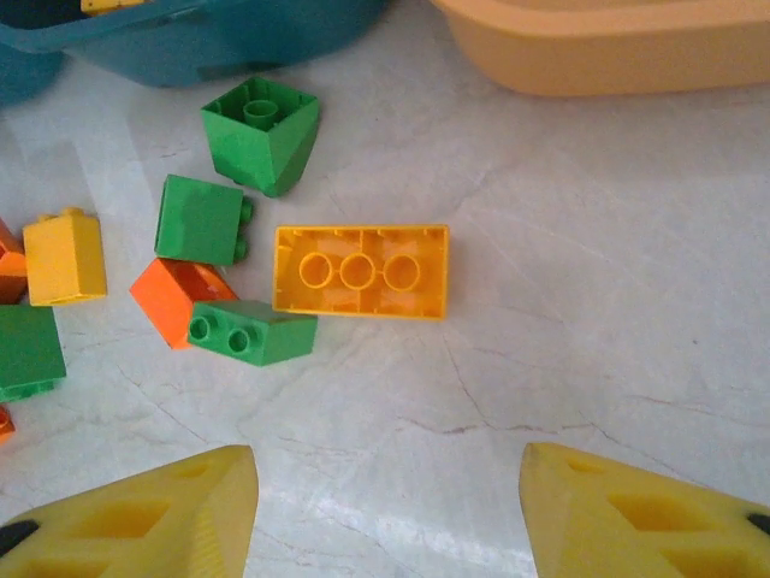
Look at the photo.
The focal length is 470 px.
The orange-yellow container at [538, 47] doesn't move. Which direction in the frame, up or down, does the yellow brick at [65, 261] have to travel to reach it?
Up.

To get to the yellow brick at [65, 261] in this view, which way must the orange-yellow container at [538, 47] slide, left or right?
Left.

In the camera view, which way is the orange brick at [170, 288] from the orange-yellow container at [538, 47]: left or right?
Left.

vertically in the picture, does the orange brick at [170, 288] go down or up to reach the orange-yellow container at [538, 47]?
Up.

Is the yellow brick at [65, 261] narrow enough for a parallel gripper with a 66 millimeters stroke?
Yep.

